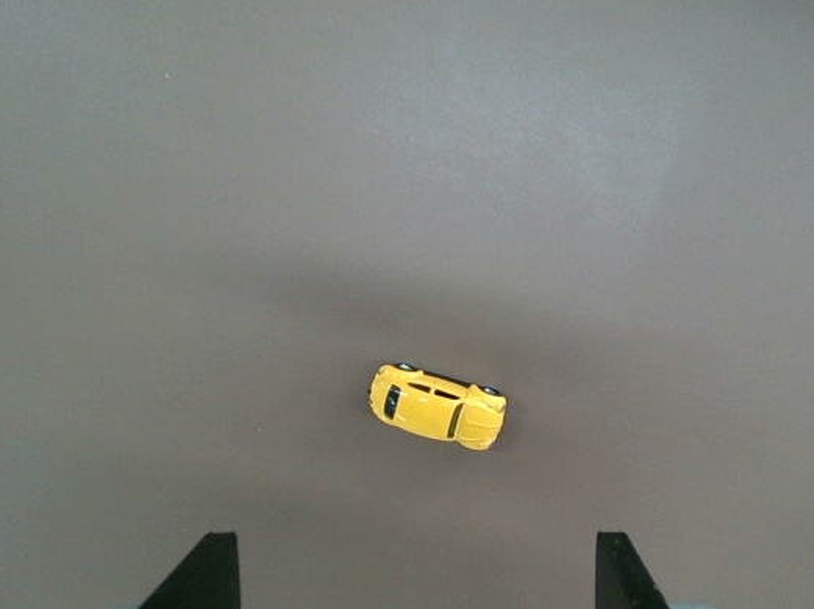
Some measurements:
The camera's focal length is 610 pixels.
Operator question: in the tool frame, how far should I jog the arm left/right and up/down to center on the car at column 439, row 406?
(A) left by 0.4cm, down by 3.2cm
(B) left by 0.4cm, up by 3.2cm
(A) left by 0.4cm, down by 3.2cm
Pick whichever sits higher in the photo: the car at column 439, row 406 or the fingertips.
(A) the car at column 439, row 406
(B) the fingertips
(A) the car at column 439, row 406
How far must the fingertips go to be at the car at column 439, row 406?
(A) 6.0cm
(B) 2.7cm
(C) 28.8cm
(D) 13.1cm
(C) 28.8cm
